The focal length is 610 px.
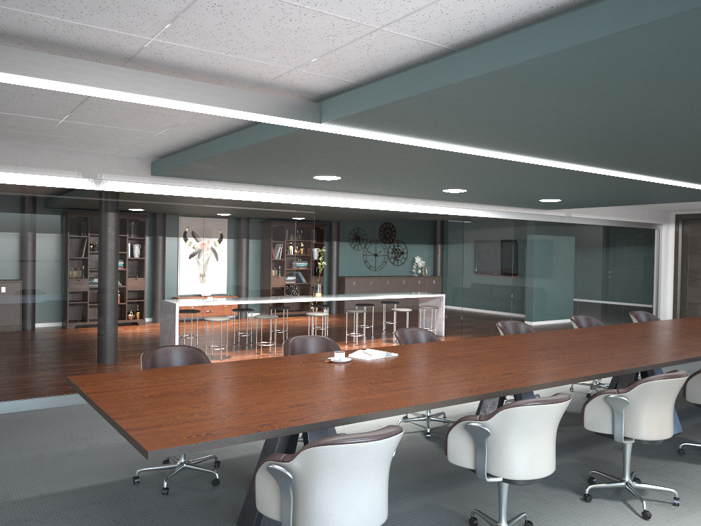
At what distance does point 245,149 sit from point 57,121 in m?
1.25

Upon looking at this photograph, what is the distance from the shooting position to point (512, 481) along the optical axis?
267cm

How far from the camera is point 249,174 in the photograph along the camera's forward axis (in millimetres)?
5290

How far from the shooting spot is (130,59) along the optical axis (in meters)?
2.64

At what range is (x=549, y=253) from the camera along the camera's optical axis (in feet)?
29.6

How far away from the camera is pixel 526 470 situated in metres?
2.61

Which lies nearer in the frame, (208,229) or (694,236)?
(208,229)

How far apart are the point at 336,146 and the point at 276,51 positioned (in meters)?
1.36

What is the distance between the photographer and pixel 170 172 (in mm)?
5246

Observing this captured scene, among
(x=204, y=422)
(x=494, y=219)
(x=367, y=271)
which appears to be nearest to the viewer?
(x=204, y=422)

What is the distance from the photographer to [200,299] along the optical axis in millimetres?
5937

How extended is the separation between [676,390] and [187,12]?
9.78ft

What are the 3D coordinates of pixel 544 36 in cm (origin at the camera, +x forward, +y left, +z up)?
(202, -65, 75)

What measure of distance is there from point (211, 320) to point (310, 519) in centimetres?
415

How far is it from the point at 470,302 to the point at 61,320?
500 cm

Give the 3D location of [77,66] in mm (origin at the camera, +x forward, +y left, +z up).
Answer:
(2481, 1115, 804)

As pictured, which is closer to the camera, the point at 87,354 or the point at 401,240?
the point at 87,354

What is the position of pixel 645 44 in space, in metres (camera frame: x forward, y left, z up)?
(1.90, -0.92, 0.68)

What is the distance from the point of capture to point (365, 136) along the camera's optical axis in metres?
3.41

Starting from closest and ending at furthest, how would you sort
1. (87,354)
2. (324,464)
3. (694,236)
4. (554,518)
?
(324,464) < (554,518) < (87,354) < (694,236)

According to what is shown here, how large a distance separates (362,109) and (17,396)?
4.01 metres

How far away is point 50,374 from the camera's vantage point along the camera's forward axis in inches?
204

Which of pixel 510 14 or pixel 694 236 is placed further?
pixel 694 236
